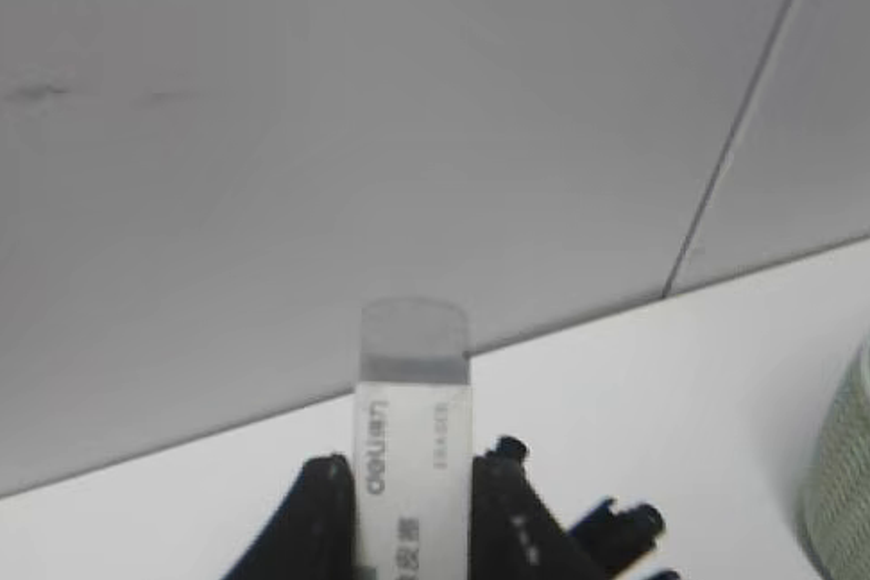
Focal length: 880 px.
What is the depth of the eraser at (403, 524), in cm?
10.1
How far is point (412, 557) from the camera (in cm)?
10.2
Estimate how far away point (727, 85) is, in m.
0.319
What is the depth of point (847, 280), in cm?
41.6
